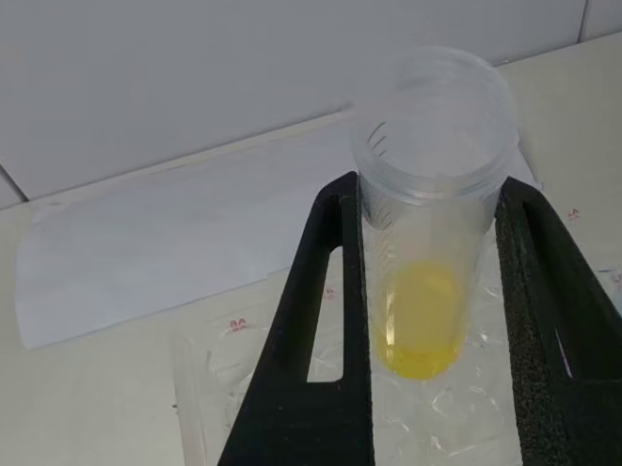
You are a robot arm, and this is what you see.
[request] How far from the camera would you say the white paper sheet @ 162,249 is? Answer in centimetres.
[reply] ~36.4 centimetres
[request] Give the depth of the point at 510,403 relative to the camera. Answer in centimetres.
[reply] ~27.1 centimetres
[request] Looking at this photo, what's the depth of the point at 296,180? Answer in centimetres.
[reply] ~38.0 centimetres
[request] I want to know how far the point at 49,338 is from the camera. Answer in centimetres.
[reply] ~34.3 centimetres
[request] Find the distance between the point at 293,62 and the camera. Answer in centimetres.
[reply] ~38.2 centimetres
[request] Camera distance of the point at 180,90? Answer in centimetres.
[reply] ~37.8 centimetres
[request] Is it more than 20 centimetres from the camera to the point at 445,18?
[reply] yes
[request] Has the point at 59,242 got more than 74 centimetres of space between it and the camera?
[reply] no
